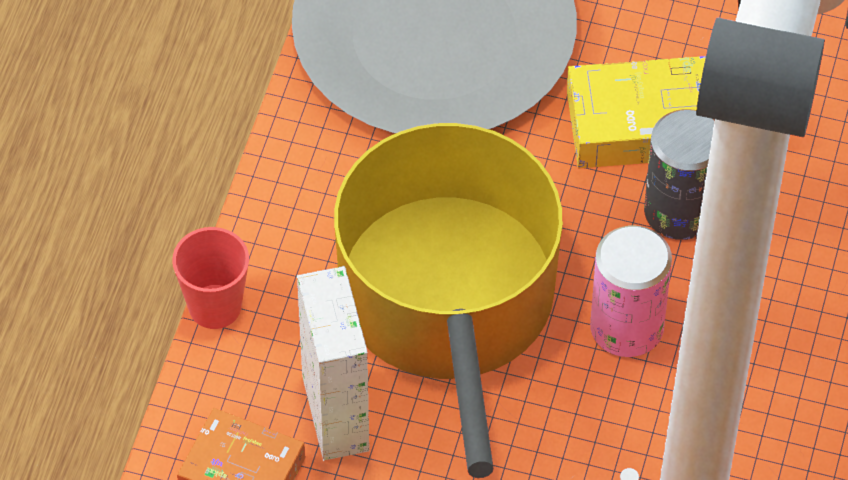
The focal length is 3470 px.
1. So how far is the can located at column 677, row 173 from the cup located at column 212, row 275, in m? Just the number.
0.43
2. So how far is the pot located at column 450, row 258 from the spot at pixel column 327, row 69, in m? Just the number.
0.23
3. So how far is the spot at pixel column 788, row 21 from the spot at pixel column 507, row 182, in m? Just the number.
0.78
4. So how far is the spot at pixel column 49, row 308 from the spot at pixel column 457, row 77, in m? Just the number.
0.90
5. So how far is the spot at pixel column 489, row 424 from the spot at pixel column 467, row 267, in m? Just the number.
0.16
